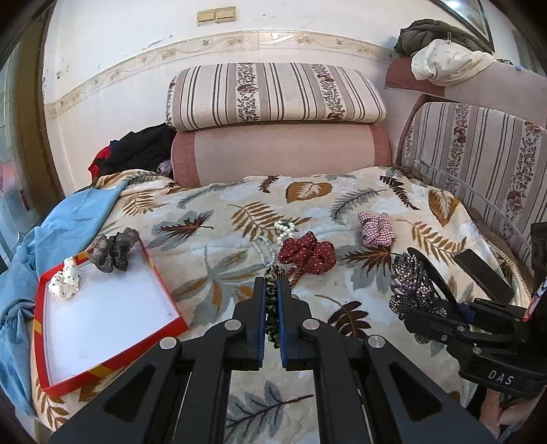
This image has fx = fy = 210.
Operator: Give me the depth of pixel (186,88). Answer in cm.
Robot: ~53.8 cm.
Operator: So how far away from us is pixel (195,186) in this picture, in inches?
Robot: ~25.9 in.
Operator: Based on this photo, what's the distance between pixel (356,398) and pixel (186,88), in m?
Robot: ~0.775 m.
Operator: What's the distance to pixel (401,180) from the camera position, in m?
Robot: ~0.577 m.
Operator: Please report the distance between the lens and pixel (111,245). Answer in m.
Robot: ~0.292 m.
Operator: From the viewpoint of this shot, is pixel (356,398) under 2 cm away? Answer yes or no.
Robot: No.
